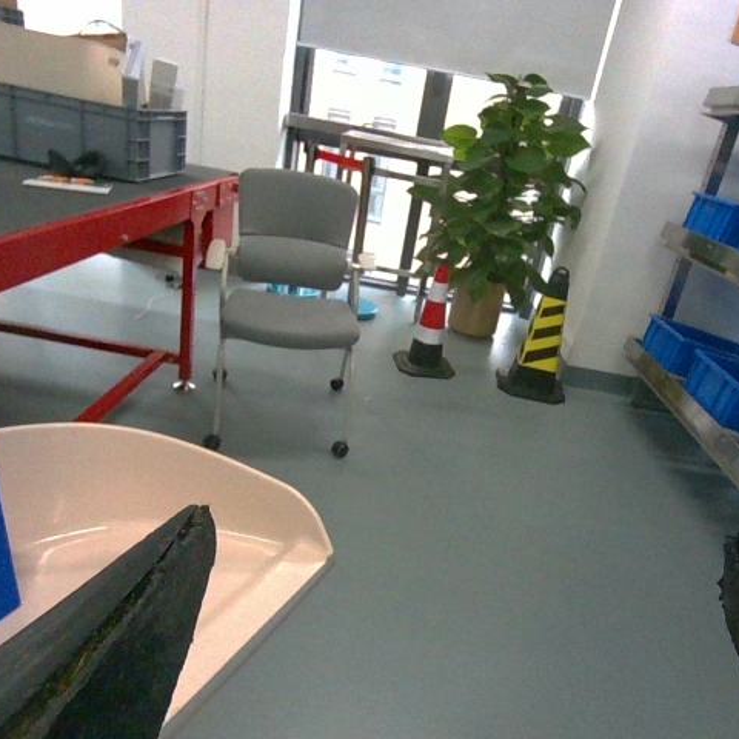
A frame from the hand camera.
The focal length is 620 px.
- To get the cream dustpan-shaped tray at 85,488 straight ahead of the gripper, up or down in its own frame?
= down
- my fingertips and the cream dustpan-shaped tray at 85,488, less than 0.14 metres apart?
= no
